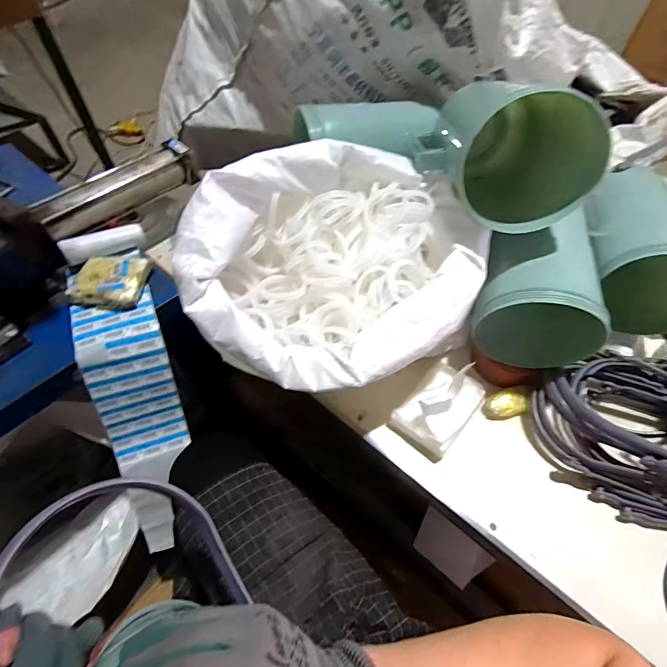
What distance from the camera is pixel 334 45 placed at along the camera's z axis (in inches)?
31.20

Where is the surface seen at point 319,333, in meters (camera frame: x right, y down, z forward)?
(-0.016, 0.000, 0.526)

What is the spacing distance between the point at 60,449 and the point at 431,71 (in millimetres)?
1258

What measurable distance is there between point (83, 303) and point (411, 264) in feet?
1.59

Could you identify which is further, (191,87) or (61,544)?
(191,87)

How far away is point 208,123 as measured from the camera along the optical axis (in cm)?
100.5

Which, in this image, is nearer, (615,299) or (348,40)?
(615,299)

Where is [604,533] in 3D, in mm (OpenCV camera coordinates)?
(391, 288, 555)

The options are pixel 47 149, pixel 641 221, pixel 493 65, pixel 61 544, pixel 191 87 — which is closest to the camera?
pixel 641 221

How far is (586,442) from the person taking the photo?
0.54 m

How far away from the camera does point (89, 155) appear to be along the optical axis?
2091 mm

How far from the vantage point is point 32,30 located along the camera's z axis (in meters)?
1.16

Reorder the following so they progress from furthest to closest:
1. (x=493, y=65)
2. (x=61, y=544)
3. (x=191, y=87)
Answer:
(x=191, y=87)
(x=61, y=544)
(x=493, y=65)

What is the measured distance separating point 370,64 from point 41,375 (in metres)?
0.80

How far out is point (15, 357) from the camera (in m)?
0.57

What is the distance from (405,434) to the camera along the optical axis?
1.829 ft

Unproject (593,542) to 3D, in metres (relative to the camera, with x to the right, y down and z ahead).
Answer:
(0.381, 0.305, 0.563)

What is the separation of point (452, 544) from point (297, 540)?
0.39m

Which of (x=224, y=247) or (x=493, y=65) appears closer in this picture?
(x=224, y=247)

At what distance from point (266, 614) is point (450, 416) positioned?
1.223 ft

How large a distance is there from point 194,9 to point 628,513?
1346 millimetres

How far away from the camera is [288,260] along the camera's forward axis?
22.03 inches

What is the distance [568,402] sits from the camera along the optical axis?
548 mm
